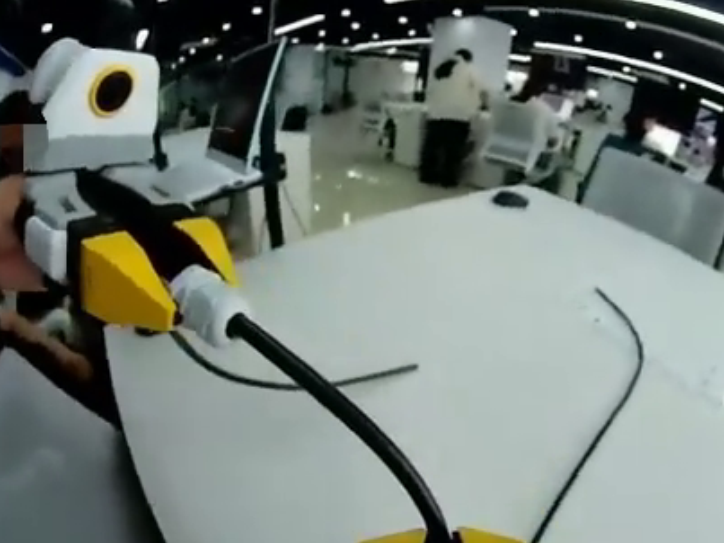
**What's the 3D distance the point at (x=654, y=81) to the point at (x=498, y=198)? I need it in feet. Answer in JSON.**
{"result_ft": 9.9}

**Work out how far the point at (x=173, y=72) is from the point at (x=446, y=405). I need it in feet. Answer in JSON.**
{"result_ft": 20.1}

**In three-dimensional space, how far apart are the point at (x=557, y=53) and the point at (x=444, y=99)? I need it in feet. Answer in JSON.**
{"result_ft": 4.0}

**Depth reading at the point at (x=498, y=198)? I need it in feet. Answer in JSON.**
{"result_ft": 3.1}

